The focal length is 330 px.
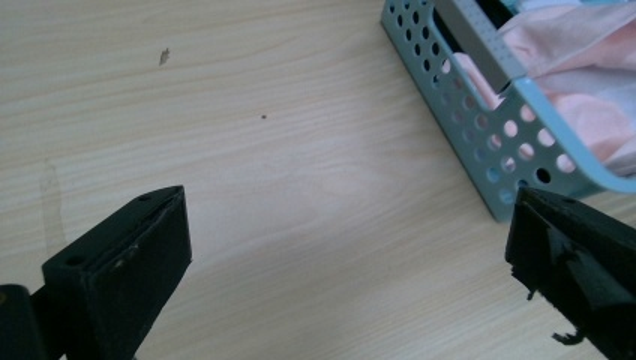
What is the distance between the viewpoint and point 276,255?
19.1 centimetres

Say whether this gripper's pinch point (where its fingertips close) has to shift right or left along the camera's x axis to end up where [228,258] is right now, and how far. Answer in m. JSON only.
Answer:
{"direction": "left", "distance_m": 0.061}

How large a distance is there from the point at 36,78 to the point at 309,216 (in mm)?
207

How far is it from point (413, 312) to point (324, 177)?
0.318 ft

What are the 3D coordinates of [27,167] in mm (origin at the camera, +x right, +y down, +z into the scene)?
(-175, -8, 195)

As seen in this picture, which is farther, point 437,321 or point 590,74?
point 590,74

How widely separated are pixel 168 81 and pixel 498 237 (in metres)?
0.25

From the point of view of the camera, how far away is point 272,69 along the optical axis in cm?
24.5

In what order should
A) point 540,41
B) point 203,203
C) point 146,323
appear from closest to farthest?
point 146,323 → point 203,203 → point 540,41

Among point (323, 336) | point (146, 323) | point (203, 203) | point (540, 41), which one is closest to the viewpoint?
point (146, 323)

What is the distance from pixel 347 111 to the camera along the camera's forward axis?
23.7cm

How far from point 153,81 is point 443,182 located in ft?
0.70

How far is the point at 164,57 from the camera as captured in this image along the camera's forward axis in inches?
9.37

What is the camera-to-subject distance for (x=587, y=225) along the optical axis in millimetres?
66

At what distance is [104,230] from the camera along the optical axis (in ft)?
0.22

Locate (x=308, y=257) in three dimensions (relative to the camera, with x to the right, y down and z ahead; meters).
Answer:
(-0.006, 0.045, 0.193)

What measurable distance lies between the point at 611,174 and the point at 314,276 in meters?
0.15

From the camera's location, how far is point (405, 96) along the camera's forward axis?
9.79 inches

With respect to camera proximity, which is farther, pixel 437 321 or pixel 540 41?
pixel 540 41

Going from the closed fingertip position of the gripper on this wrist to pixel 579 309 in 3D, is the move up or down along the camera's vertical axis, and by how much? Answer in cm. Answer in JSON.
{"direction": "down", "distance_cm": 1.9}

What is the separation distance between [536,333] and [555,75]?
0.18m

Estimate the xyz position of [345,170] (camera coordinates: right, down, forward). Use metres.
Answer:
(0.018, -0.007, 0.218)

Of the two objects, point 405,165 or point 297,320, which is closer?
point 297,320

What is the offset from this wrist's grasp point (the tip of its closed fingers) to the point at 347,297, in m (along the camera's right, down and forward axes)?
(0.007, 0.060, 0.073)

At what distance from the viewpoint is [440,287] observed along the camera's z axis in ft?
0.64

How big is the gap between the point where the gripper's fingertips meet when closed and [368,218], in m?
0.10

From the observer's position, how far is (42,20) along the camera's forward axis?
23.9cm
